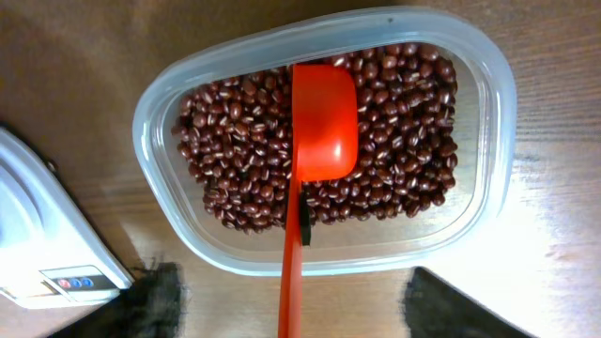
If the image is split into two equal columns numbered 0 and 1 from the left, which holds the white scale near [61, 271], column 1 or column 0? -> column 0
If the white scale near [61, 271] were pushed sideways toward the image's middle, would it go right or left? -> right
